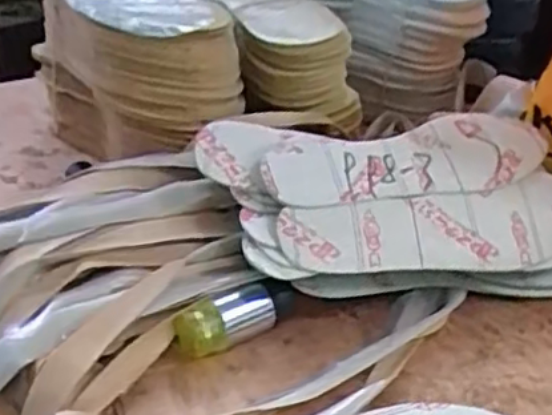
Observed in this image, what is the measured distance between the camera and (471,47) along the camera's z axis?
83.3 centimetres

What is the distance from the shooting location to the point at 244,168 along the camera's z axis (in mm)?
537

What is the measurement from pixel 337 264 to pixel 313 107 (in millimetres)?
229

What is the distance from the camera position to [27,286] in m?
0.516

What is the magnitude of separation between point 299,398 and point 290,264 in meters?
0.083

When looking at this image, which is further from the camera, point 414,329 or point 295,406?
point 414,329

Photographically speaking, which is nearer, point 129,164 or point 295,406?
point 295,406

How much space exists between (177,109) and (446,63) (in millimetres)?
298

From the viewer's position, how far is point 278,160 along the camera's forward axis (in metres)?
0.535

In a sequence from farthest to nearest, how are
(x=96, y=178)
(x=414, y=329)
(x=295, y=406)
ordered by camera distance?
1. (x=96, y=178)
2. (x=414, y=329)
3. (x=295, y=406)

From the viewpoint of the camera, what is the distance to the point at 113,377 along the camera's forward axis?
46.9 cm

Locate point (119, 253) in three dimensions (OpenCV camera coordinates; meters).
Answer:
(-0.103, 0.030, 0.525)

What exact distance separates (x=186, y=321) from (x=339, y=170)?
0.143 metres

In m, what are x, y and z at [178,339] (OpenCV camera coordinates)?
(-0.061, 0.084, 0.501)

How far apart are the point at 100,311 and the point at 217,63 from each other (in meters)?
0.233

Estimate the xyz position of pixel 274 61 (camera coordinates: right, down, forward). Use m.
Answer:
(-0.001, -0.116, 0.639)

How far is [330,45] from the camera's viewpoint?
638 millimetres

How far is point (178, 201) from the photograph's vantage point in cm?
56.3

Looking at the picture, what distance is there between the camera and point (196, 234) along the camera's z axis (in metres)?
0.543

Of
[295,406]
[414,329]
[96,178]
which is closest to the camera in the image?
[295,406]

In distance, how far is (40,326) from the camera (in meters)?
0.480

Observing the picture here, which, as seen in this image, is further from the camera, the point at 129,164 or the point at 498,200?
the point at 129,164

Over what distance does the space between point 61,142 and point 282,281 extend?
35.3 cm
